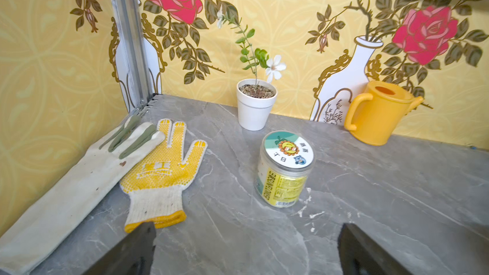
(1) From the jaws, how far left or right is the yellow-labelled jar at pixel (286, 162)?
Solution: Right: 5.8 centimeters.
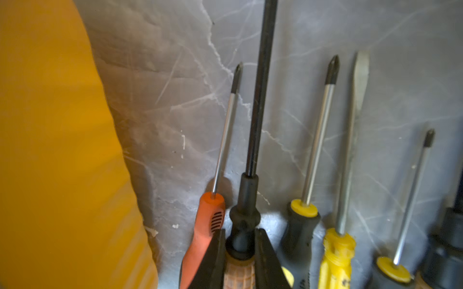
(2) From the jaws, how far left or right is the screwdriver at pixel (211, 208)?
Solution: Left: 1.3 centimeters.
